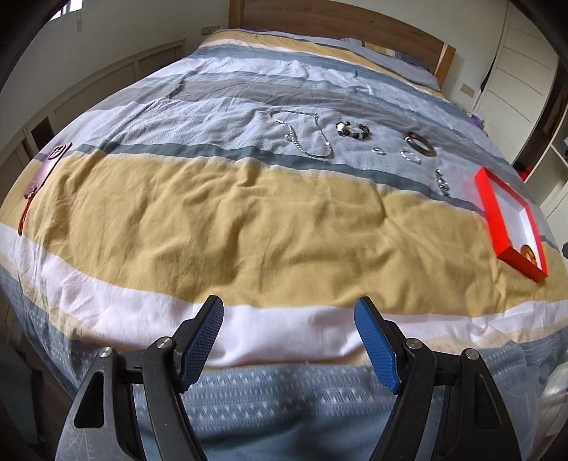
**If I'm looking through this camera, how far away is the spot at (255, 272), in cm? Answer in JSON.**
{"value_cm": 17.8}

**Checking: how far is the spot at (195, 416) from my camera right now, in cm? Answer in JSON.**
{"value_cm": 9.6}

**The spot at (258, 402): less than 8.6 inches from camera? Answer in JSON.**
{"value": true}

